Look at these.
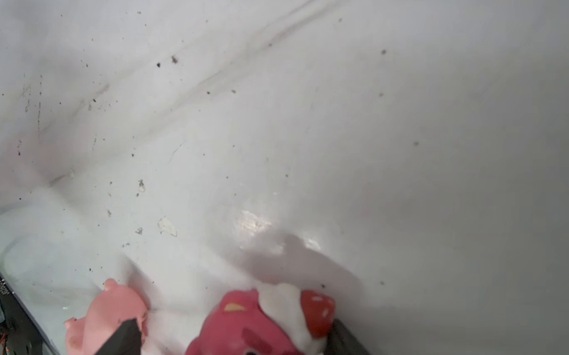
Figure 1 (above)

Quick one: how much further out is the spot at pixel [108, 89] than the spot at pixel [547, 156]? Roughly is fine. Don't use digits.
six centimetres
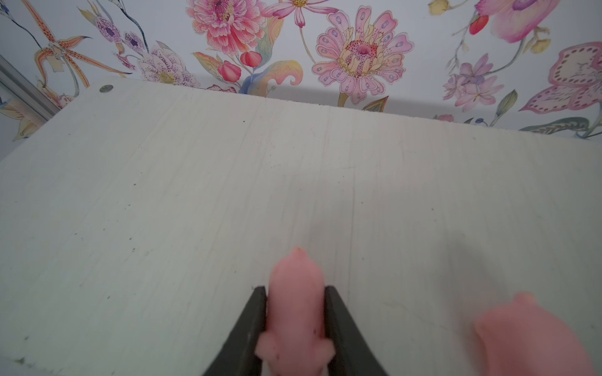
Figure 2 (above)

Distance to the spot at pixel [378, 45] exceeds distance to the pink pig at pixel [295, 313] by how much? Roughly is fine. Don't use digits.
twenty-four centimetres
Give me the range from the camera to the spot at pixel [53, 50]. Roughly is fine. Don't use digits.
forty-one centimetres
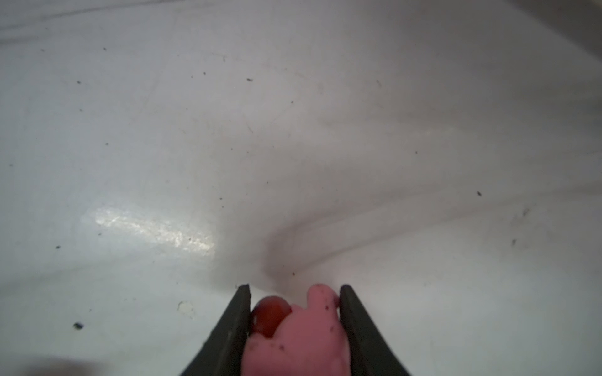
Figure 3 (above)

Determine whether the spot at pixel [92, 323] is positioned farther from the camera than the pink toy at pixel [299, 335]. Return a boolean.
true
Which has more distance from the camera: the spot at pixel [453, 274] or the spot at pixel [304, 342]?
the spot at pixel [453, 274]
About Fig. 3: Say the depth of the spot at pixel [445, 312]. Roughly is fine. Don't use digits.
thirteen centimetres
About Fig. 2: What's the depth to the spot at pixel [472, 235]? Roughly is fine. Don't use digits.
twelve centimetres
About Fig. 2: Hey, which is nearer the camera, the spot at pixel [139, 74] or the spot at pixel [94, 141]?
the spot at pixel [94, 141]
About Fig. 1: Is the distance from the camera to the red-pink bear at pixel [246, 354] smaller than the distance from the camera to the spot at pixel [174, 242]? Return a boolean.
true
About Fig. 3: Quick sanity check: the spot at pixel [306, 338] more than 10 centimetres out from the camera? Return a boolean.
false
